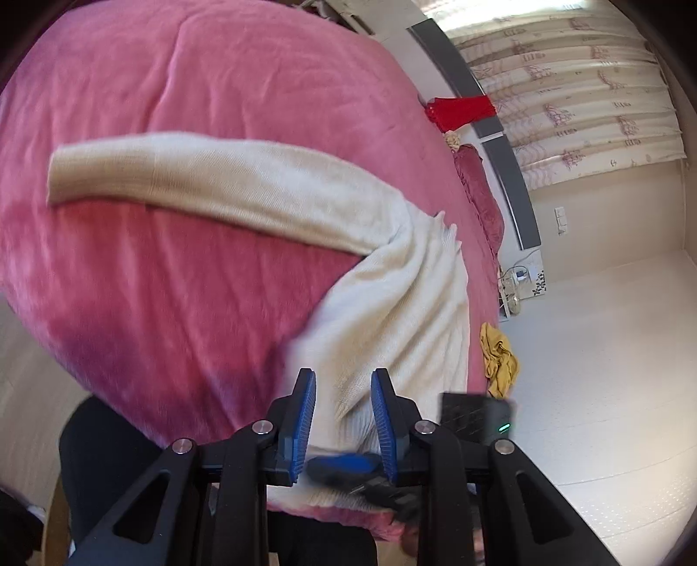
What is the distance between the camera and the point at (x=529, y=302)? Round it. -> Around 210 cm.
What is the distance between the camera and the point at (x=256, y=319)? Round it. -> Around 22 cm.
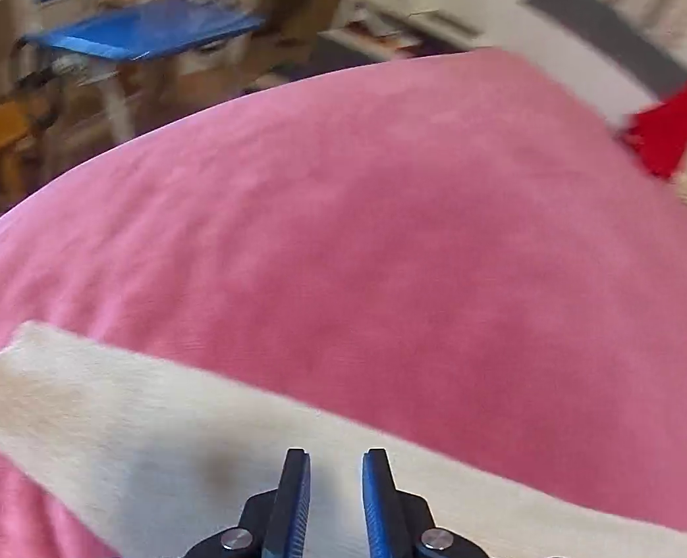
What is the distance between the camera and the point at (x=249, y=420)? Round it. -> Around 18 cm.
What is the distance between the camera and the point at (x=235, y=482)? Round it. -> Around 15 cm.
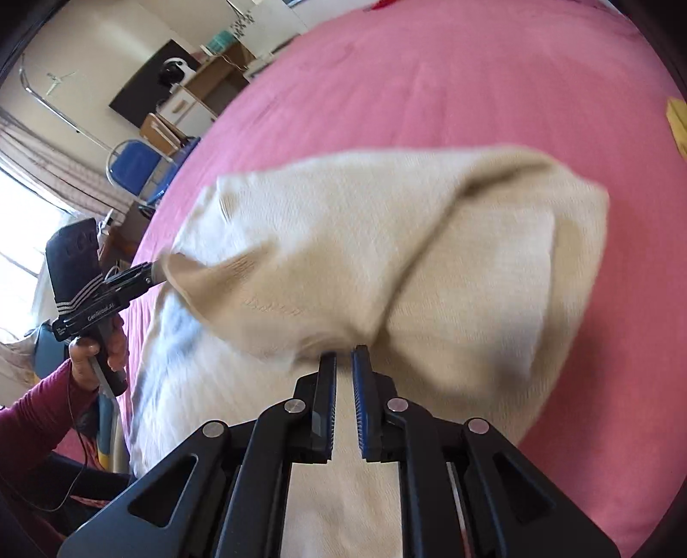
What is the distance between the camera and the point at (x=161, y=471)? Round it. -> Around 4 cm.
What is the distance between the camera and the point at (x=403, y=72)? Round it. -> Around 26 cm.
